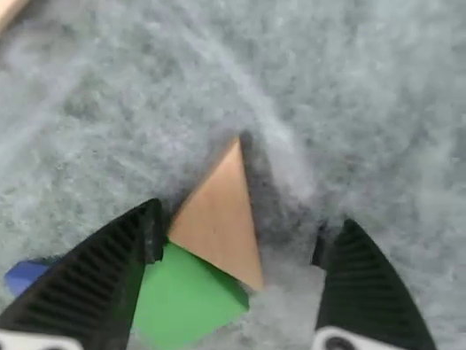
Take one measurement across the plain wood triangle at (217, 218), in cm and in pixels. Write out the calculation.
Actual size ≈ 2.4 cm
Endpoints: (170, 226), (252, 213)
Size in the image = √((252 − 170)² + (226 − 213)²) = 83 px
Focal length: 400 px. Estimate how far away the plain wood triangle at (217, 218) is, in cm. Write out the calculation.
Depth = focal length × actual size / size in the image = 400 × 2.4 / 83 = 11.6 cm
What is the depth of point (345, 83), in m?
0.099
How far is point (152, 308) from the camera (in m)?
0.131
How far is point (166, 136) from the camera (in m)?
0.111
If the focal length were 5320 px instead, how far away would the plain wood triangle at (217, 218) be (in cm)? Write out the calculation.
Depth = focal length × actual size / size in the image = 5320 × 2.4 / 83 = 153.8 cm
